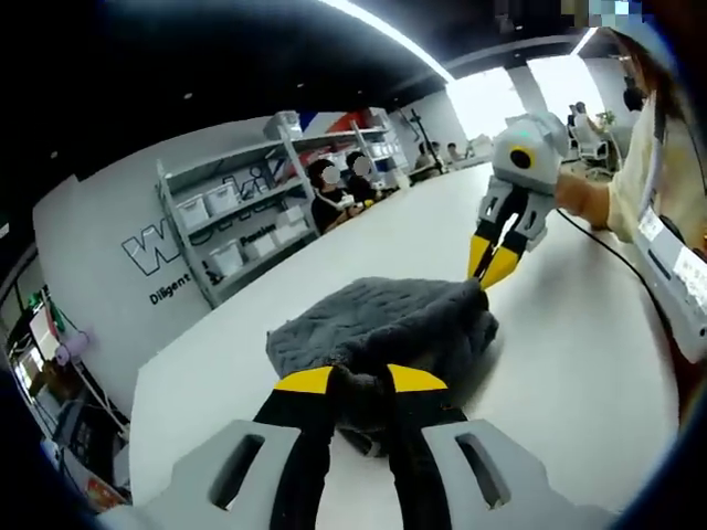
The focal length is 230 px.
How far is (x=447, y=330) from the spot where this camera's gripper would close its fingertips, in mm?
87

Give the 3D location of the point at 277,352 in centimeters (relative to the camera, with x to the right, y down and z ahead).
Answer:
(-7.4, 8.0, 19.7)

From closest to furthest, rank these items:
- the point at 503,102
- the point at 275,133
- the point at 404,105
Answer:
the point at 275,133, the point at 503,102, the point at 404,105

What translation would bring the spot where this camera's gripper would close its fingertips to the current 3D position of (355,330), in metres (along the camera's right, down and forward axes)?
(0.000, 0.008, 0.079)

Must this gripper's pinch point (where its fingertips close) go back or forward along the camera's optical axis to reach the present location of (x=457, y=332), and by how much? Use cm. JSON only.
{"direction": "forward", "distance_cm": 4.9}

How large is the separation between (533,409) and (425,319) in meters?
0.123

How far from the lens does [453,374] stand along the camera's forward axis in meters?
0.165

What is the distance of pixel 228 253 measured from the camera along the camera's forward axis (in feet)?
6.731

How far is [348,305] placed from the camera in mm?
244

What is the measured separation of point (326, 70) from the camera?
102.28 inches

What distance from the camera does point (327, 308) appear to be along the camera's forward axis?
24.5 cm

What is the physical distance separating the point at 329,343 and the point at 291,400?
0.353ft

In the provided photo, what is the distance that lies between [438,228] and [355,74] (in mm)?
4075

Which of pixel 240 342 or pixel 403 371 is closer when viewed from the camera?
pixel 403 371

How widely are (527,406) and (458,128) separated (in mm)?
6592

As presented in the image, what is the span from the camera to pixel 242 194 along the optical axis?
2664 millimetres

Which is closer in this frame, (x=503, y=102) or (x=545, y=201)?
(x=545, y=201)

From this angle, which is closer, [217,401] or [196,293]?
[217,401]

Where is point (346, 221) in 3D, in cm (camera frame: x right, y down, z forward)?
(-7.6, -28.9, 151.8)

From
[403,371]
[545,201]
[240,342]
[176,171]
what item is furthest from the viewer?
[176,171]

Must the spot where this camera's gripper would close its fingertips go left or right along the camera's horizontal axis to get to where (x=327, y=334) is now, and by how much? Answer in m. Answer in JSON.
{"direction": "left", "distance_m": 0.024}

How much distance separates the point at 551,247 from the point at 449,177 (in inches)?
59.82

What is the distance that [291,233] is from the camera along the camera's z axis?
2.525 meters

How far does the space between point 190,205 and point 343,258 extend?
70.16 inches

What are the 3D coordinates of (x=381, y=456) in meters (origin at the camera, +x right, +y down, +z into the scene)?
(0.019, 0.156, 0.143)

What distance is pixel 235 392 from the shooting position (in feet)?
0.960

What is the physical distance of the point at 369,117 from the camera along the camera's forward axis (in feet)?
15.592
